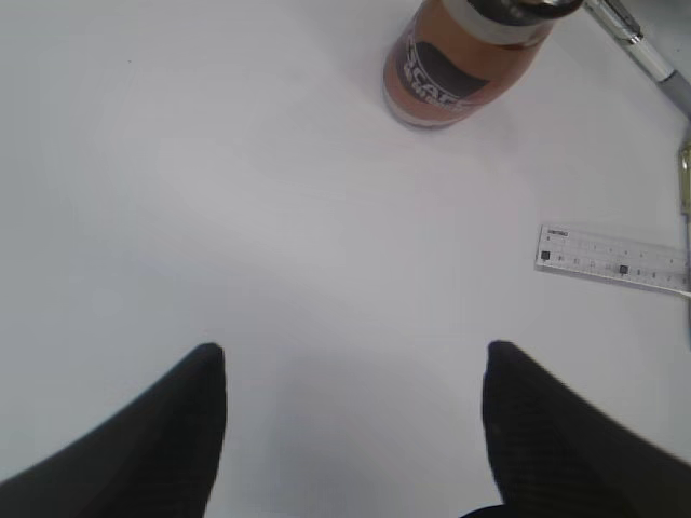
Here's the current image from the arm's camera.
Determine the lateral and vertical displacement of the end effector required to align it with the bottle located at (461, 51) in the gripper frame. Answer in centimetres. Move the gripper 4.4 cm right and 6.7 cm up.
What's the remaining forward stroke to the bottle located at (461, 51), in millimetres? Looks like 131 mm.
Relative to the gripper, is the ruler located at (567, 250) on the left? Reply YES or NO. NO
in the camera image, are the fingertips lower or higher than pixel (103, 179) In the camera image, the fingertips appear lower than pixel (103, 179).
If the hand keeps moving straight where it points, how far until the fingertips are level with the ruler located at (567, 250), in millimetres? The ruler located at (567, 250) is 206 mm ahead.
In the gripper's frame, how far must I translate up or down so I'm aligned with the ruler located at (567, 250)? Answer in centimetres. For the arm to point straight at the ruler located at (567, 250), its up/down shift in gripper coordinates is 5.1 cm down.
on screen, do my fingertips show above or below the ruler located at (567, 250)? The fingertips appear below the ruler located at (567, 250) in the photo.
